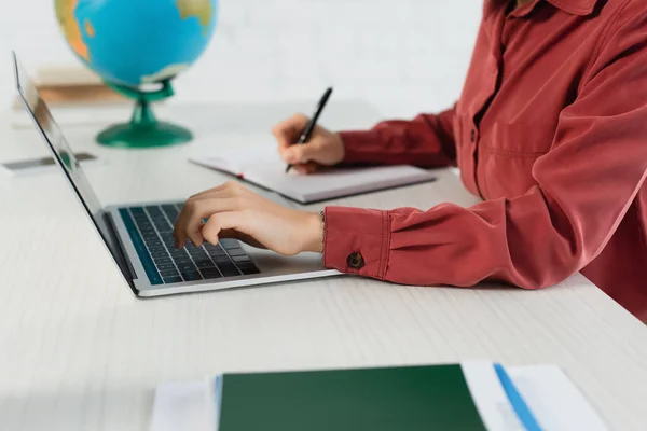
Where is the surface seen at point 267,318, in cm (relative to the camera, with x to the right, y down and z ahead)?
(-5, 9, 68)

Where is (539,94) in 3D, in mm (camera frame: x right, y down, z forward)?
(256, -143, 884)

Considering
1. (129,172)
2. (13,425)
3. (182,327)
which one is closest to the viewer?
(13,425)

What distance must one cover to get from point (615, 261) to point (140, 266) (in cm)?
57

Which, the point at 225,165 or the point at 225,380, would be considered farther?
the point at 225,165

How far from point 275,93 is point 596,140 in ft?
5.14

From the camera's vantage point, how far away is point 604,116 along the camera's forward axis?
2.44ft

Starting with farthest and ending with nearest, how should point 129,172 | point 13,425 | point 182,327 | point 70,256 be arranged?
point 129,172, point 70,256, point 182,327, point 13,425

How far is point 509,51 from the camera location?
96 cm

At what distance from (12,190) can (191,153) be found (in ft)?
1.02

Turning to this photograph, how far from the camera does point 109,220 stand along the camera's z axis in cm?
92

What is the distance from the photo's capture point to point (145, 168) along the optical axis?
118 cm

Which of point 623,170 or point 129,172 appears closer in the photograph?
point 623,170

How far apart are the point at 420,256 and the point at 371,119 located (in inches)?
31.9

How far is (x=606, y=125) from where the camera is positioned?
0.74 metres

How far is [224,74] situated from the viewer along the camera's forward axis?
2.16m

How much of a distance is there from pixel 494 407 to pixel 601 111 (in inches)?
14.6

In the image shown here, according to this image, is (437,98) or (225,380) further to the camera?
(437,98)

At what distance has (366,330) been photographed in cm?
66

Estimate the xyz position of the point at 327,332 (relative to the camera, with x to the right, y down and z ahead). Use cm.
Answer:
(0, 10, 66)

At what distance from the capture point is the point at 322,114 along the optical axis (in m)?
1.55

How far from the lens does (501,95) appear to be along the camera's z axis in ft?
3.12

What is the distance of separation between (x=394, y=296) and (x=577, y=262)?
0.19 meters
